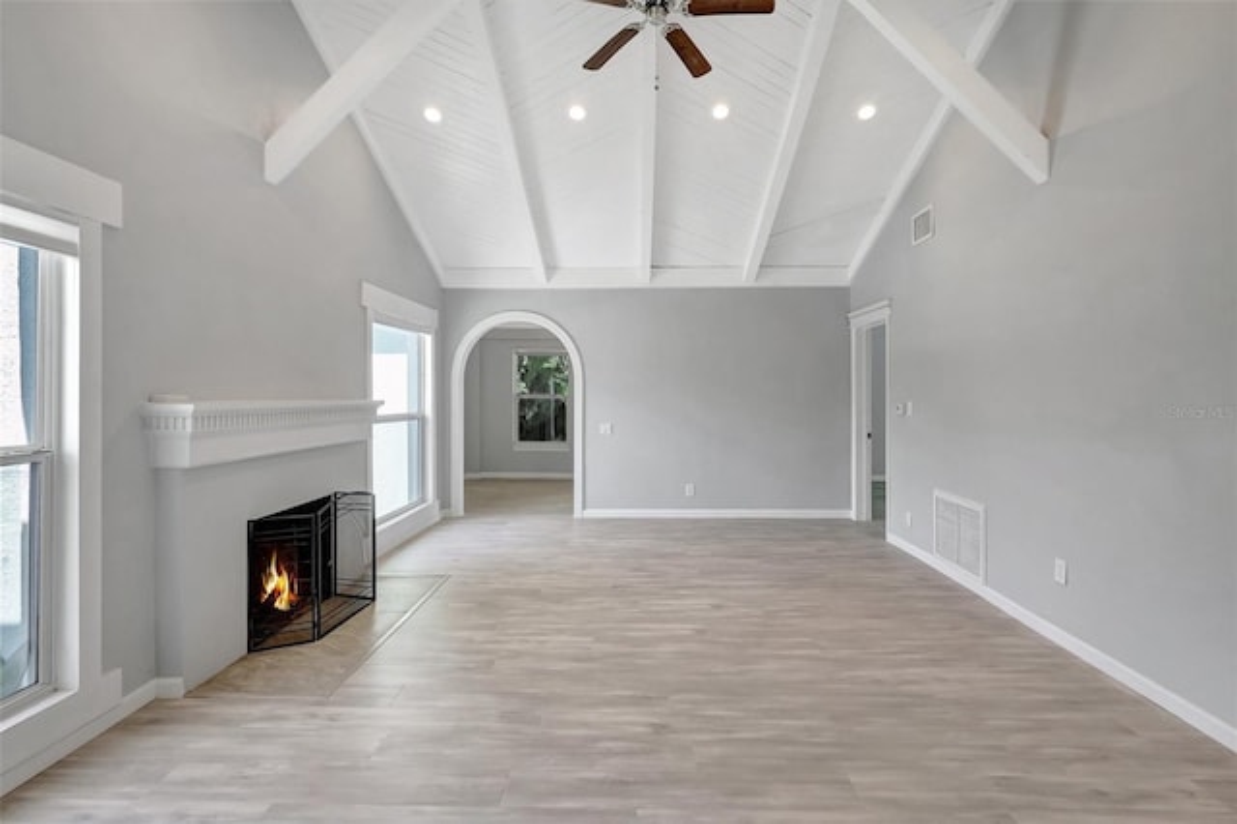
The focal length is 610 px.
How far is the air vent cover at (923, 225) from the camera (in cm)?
482.4
